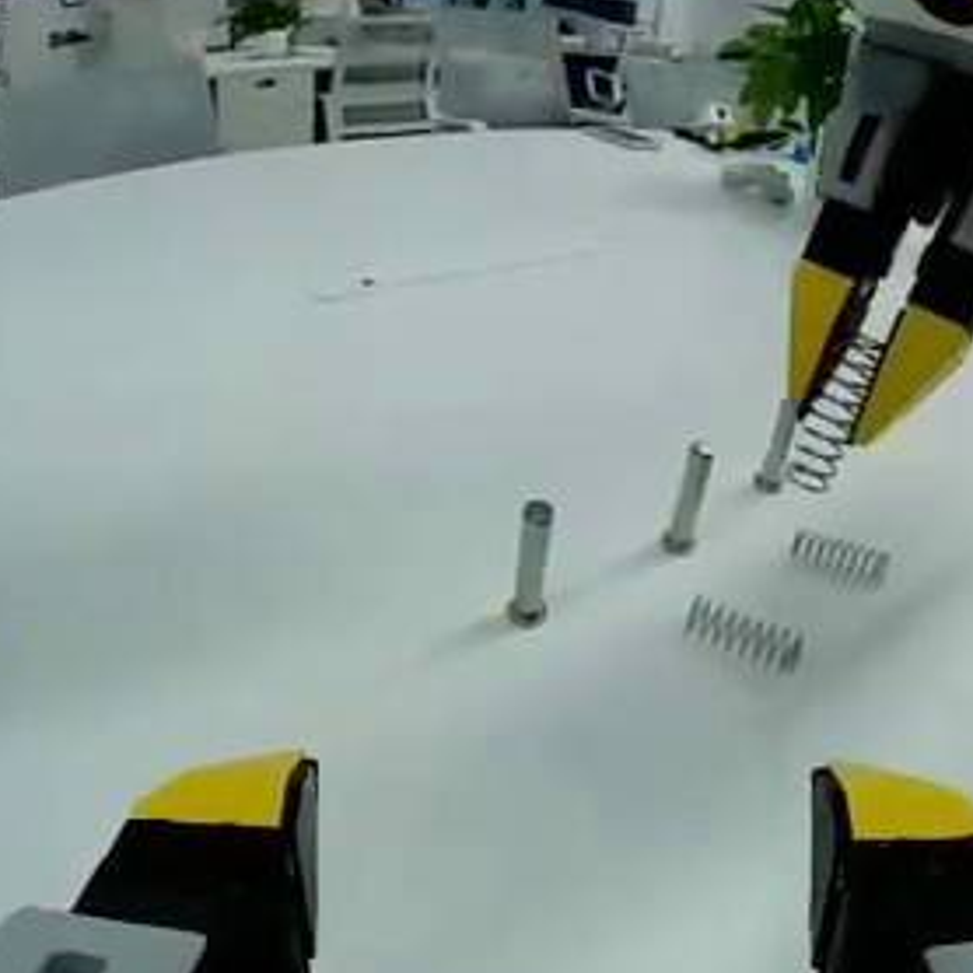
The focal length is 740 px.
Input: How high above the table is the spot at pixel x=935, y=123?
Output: Around 22.2 cm.
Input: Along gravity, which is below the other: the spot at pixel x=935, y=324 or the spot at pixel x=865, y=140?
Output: The spot at pixel x=935, y=324.
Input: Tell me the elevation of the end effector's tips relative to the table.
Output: Around 12.3 cm.
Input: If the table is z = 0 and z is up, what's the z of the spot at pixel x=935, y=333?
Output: Around 16.5 cm.
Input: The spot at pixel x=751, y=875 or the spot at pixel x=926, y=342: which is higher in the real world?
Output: The spot at pixel x=926, y=342.
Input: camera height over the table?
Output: Around 23.4 cm.
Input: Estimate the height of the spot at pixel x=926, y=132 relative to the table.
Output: Around 21.8 cm.
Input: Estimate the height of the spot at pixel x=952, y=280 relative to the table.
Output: Around 18.0 cm.
